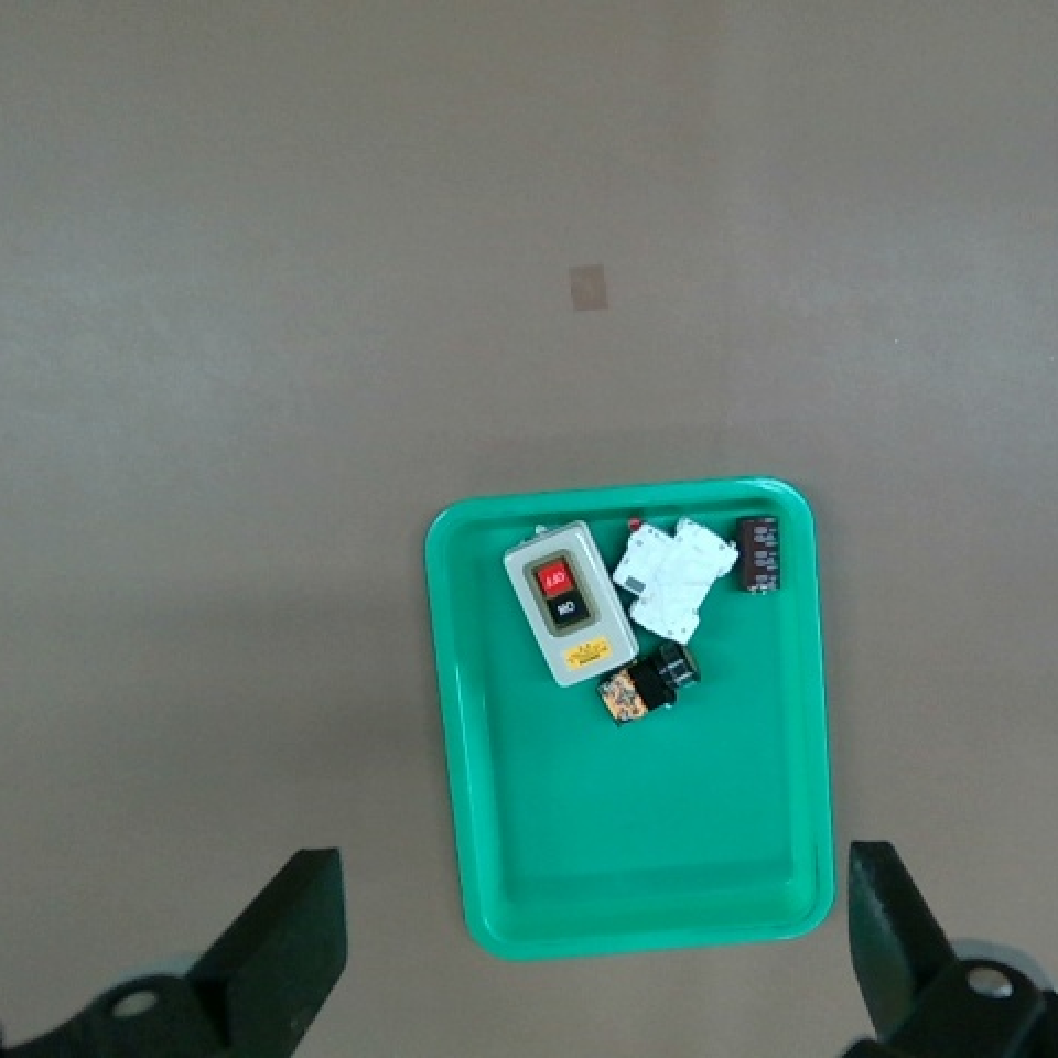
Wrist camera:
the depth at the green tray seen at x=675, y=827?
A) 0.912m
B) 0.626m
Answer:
B
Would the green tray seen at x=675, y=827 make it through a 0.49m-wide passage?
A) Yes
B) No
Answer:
A
